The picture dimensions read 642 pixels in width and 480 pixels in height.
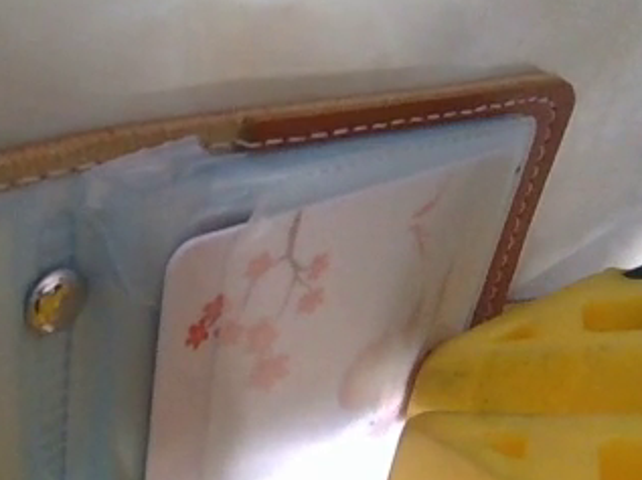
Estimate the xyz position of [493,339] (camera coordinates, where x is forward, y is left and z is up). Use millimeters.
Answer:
(116, -24, -14)

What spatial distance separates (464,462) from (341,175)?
3.5 cm

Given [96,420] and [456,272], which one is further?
[456,272]

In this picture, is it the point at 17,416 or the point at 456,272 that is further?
the point at 456,272

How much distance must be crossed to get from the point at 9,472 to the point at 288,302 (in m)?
0.034

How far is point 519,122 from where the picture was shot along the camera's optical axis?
0.110 metres

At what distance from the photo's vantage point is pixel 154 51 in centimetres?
7.2

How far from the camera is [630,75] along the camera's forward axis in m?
0.133

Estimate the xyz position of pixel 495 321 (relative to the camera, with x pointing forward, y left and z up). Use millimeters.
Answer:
(121, -25, -12)

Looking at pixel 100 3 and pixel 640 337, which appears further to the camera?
pixel 640 337

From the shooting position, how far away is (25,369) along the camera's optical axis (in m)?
0.072

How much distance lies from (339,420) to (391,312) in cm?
1.7

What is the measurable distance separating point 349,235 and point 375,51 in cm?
2.1

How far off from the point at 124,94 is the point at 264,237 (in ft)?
0.066

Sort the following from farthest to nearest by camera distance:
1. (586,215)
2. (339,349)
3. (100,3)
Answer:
(586,215), (339,349), (100,3)

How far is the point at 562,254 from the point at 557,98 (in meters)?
0.040

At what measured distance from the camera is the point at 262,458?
10.1 centimetres

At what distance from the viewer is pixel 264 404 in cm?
9.5

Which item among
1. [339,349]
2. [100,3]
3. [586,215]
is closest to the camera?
[100,3]

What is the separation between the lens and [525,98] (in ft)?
0.364

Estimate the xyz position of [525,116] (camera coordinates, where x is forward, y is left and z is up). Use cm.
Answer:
(11.1, -2.7, 1.6)

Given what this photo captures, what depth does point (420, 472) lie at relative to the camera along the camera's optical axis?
0.099 metres

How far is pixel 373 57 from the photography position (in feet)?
0.300
